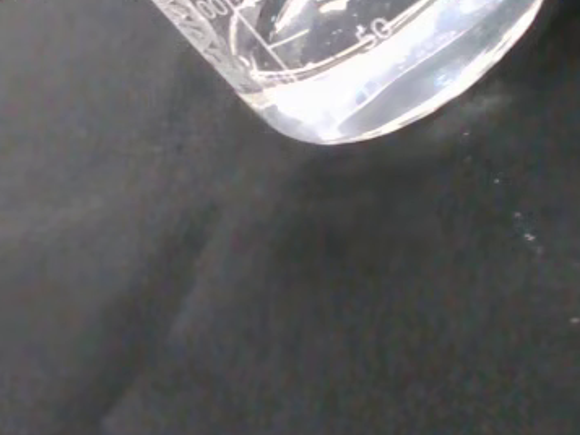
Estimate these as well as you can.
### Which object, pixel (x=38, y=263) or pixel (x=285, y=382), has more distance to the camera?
pixel (x=38, y=263)

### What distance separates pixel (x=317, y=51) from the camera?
approximately 16.1 cm

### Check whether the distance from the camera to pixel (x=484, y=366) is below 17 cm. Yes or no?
yes

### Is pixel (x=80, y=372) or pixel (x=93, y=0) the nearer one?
pixel (x=80, y=372)

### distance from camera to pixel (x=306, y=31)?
approximately 15.9 cm

